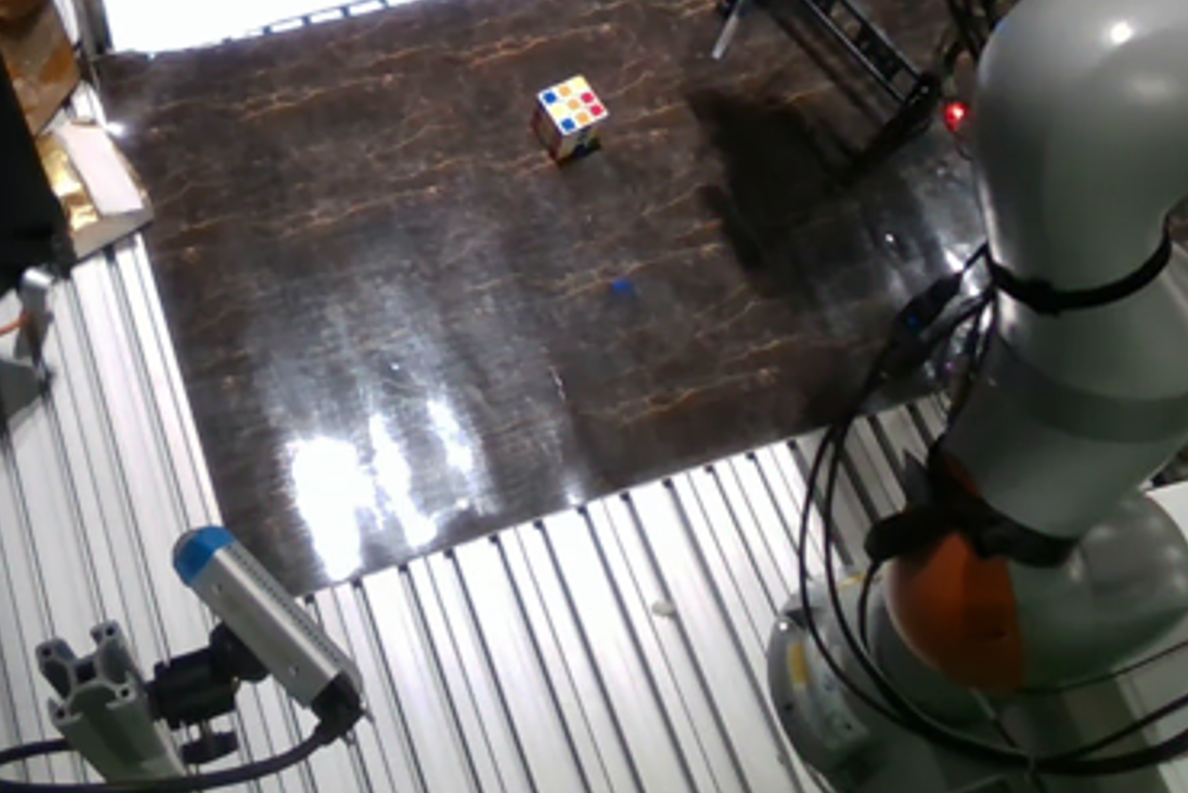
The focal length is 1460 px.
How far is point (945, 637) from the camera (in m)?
0.961
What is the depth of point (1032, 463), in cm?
90.8
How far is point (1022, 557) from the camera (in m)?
0.925
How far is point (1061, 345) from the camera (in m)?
0.867
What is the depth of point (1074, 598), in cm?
94.2
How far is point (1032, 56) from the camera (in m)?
0.783
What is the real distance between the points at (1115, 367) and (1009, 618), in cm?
19.1
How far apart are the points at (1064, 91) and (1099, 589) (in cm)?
37.0
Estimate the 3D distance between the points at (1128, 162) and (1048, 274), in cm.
8.9
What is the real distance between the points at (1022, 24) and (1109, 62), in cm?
5.8
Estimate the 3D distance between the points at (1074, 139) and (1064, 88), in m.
0.028
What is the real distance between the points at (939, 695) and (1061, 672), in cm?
8.1
